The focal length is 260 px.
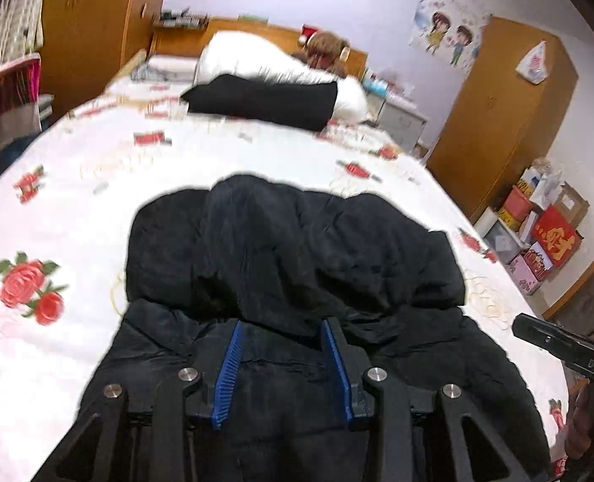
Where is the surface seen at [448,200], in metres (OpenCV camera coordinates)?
(0.566, -0.159, 0.836)

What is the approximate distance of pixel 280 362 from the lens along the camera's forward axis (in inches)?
7.94

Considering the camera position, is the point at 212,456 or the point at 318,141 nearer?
the point at 212,456

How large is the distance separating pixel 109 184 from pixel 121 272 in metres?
0.239

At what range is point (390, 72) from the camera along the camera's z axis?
1528 mm

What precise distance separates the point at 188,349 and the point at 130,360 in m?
0.051

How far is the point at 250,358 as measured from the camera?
0.197 m

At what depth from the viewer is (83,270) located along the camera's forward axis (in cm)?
25.0

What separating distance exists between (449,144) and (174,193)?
237.5cm

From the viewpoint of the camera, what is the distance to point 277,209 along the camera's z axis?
0.285 metres

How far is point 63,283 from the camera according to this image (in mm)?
223

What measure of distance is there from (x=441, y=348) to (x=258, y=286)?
8.82 inches

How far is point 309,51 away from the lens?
4.246 ft

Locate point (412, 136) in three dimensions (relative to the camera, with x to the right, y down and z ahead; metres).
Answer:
(0.796, -0.724, 1.548)

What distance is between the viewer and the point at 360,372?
0.247 feet

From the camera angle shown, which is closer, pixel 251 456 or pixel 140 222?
pixel 251 456

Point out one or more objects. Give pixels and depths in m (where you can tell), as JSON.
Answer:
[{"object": "bed", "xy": [87, 204], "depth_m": 0.339}, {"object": "wooden wardrobe", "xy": [506, 116]}, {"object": "black puffer jacket", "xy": [293, 263], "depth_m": 0.249}]

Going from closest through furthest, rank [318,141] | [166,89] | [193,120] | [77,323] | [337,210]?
[77,323] → [337,210] → [193,120] → [318,141] → [166,89]
